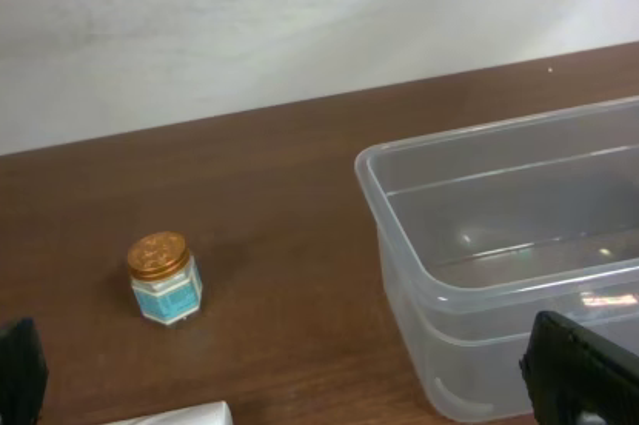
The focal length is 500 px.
Operator: If the picture stays fixed, which way must the frame move to put the jar in the centre, left or right?
[1] right
[2] left
Robot: 2
Operator: Pulling the container located at x=519, y=219 to centre it in the picture: is the leading edge its left or right side?
[1] right
[2] left
Robot: 2
